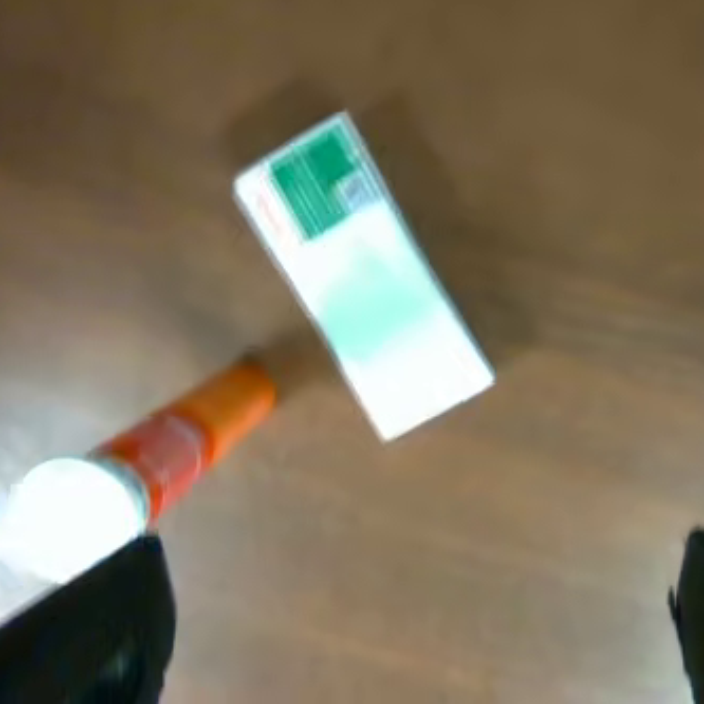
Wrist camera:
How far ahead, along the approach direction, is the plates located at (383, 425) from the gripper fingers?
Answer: Plates not found.
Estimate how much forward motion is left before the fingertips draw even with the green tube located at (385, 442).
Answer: Not in the image.
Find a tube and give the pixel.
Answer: (157, 461)
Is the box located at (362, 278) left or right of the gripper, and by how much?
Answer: Left: 0.028 m.
